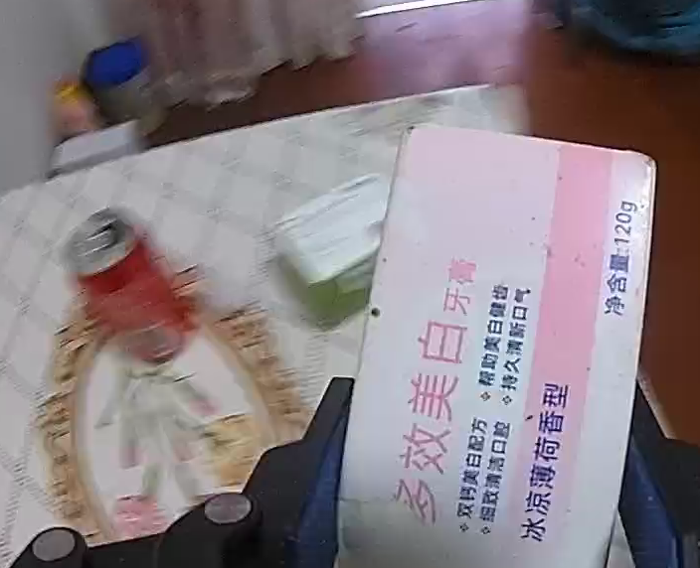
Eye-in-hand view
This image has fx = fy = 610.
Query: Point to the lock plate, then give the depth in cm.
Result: I can't spot any lock plate.
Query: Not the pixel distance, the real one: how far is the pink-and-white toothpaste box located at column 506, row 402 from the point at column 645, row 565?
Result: approx. 3.4 cm
